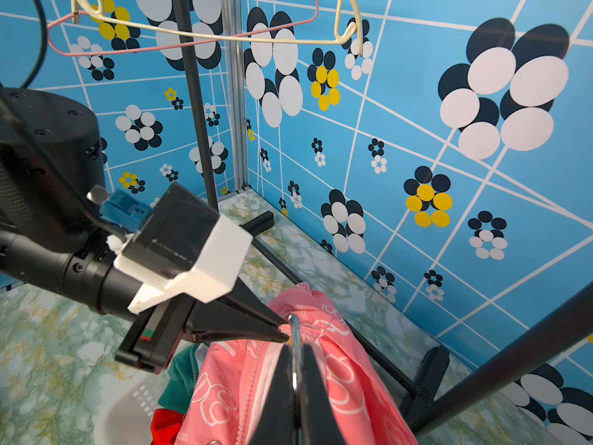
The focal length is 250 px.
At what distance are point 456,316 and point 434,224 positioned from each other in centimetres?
20.2

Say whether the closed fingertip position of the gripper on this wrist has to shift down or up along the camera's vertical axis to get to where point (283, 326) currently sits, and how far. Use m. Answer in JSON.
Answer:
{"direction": "down", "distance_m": 0.031}

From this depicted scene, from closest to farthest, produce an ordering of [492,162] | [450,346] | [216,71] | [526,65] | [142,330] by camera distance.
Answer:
[142,330] → [526,65] → [492,162] → [450,346] → [216,71]

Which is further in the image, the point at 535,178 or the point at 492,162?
the point at 492,162

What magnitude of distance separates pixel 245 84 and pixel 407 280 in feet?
2.340

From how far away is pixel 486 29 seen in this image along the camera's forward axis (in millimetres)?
355

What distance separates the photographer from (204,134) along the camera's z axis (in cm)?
49.4

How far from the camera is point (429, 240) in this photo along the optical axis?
21.07 inches

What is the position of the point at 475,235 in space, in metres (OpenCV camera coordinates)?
(0.325, 0.022, 0.465)

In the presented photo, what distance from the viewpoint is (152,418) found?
0.400 m

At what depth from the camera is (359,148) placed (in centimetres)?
57.2

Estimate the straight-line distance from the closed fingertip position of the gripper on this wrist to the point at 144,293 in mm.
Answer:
101

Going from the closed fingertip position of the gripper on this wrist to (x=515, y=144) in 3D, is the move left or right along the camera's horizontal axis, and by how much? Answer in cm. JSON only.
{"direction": "right", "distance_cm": 32.7}

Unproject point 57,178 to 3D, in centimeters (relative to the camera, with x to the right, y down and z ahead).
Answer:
(-13.0, -2.2, 12.9)

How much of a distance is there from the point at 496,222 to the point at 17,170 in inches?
22.66

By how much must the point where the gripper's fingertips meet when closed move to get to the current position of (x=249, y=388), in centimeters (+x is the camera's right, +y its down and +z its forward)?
(-3.9, 8.5, 12.0)

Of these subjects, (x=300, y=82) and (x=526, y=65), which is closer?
(x=526, y=65)

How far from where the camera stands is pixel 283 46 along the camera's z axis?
61.7cm

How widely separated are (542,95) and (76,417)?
0.845 m

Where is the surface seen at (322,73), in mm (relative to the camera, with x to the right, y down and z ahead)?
(59, -319, 568)

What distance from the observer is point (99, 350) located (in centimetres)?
48.5

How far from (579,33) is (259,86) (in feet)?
2.126

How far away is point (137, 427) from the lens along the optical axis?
372mm

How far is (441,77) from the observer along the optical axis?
41.2 centimetres

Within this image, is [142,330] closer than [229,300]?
Yes

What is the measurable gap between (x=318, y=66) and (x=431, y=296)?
55.6 cm

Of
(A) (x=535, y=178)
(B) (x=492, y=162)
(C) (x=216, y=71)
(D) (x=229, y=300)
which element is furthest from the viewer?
(C) (x=216, y=71)
